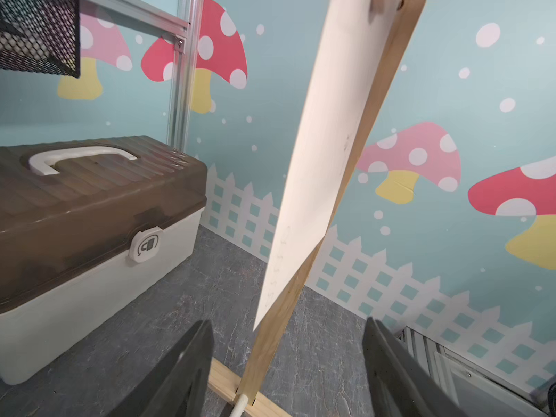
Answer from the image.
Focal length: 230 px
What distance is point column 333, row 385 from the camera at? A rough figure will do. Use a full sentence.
The depth at point column 333, row 385 is 40 cm.
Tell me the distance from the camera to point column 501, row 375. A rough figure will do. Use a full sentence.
Point column 501, row 375 is at a depth of 51 cm.
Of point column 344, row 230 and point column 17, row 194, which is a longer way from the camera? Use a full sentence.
Of point column 344, row 230 and point column 17, row 194, the more distant from the viewpoint is point column 344, row 230.
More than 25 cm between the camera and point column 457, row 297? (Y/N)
Y
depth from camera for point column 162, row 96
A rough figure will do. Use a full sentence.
The distance from the camera to point column 162, row 96 is 58 cm.
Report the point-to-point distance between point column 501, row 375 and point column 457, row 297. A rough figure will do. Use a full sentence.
Point column 501, row 375 and point column 457, row 297 sit about 20 cm from each other.
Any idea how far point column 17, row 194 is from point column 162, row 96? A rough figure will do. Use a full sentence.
The vector from point column 17, row 194 to point column 162, row 96 has a length of 41 cm.
